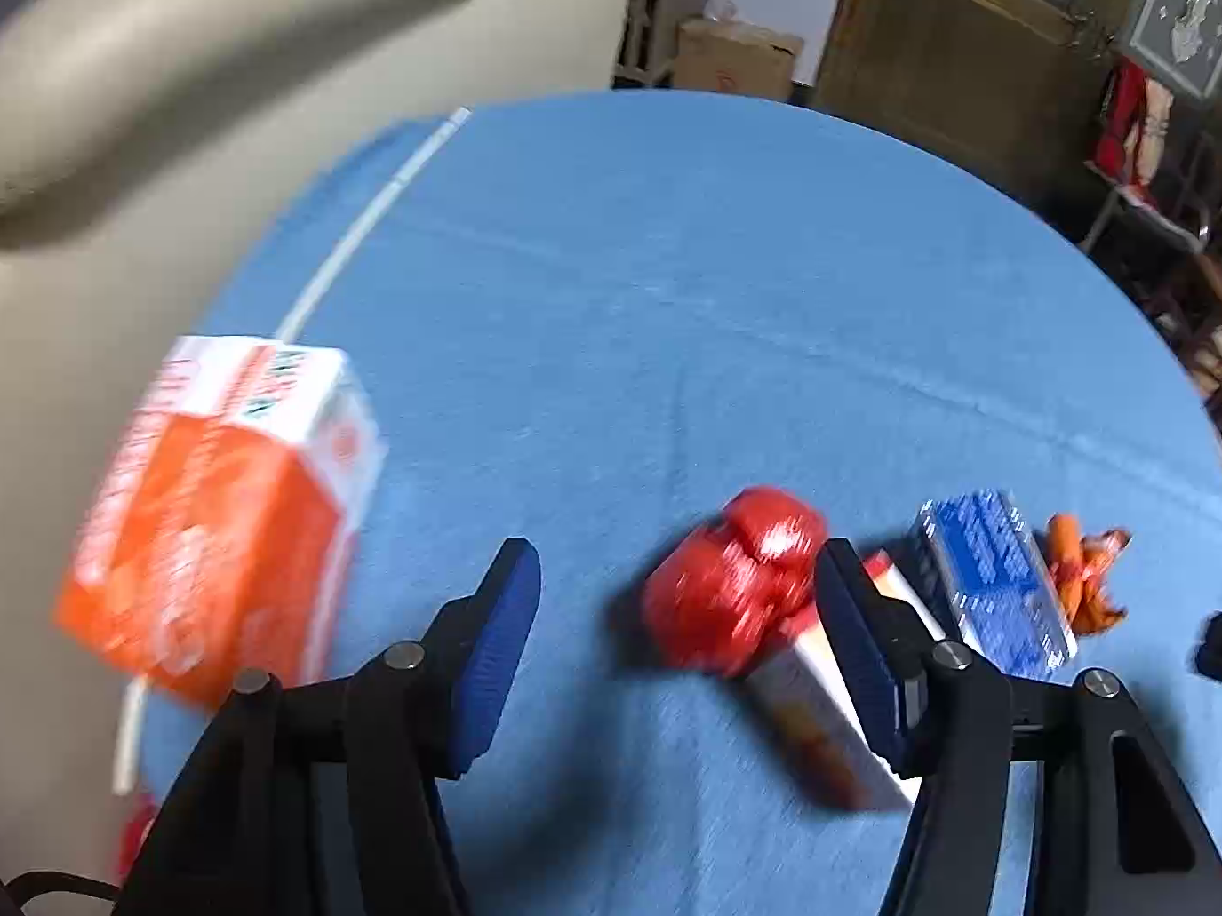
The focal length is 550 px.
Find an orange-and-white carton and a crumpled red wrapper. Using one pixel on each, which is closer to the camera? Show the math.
Orange-and-white carton: at (219, 502), depth ≈ 11.1 cm
Crumpled red wrapper: at (734, 583), depth ≈ 15.8 cm
Depths: 11.1 < 15.8
Closer: orange-and-white carton
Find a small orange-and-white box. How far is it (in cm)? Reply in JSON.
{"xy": [815, 712], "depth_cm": 15.1}
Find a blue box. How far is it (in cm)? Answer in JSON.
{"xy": [994, 583], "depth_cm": 17.9}
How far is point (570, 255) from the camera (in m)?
0.32
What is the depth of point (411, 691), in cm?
6.5
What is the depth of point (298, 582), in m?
0.14
